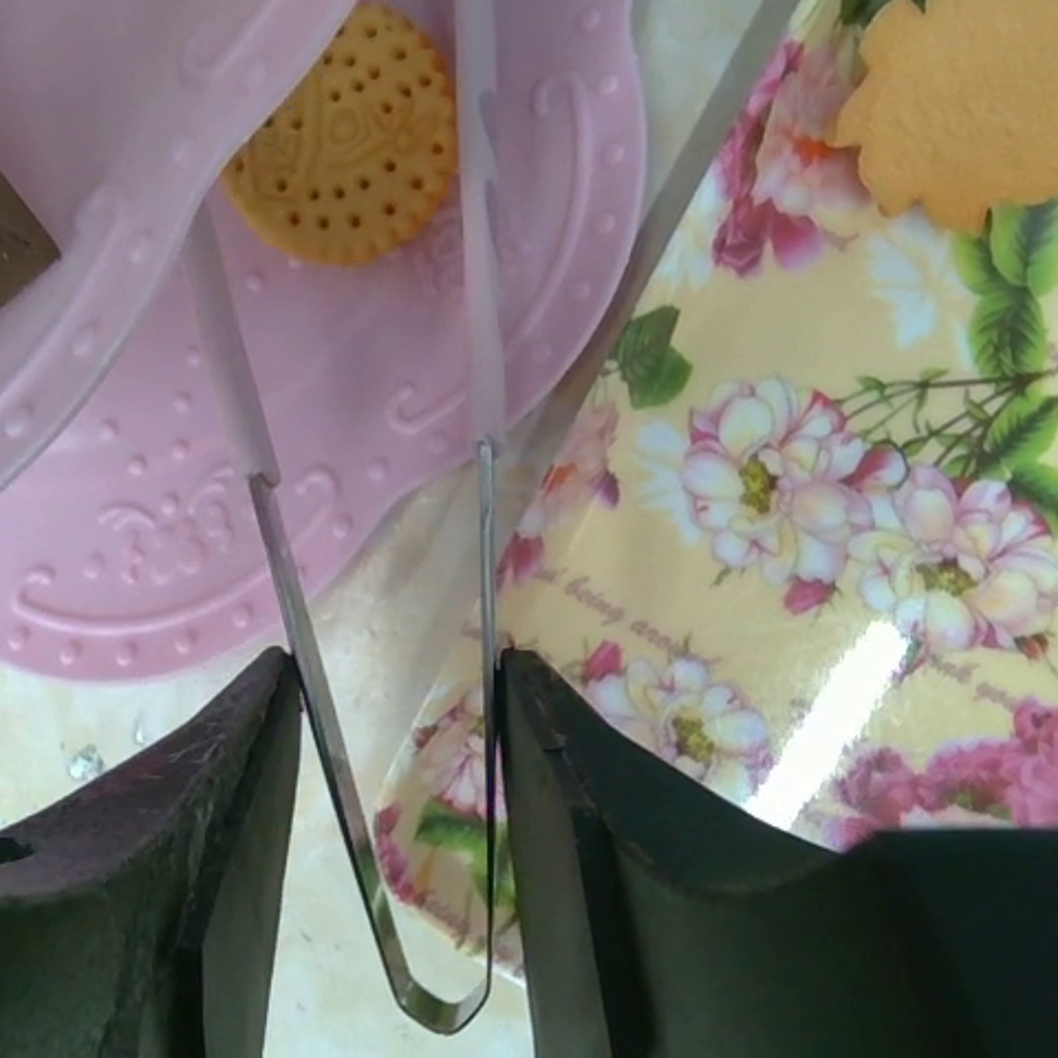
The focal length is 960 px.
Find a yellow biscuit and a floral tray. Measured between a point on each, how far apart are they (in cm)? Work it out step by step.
Yellow biscuit: at (342, 175), depth ≈ 18.0 cm
Floral tray: at (933, 567), depth ≈ 17.8 cm
Difference across the image ≈ 13.4 cm
Depth difference = 18.0 − 17.8 = 0.2 cm
Distance = √(difference across the image² + depth difference²) = √(13.4² + 0.2²) = 13.4 cm
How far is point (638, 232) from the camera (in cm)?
18.2
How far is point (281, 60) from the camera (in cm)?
8.6
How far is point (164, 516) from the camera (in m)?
0.196
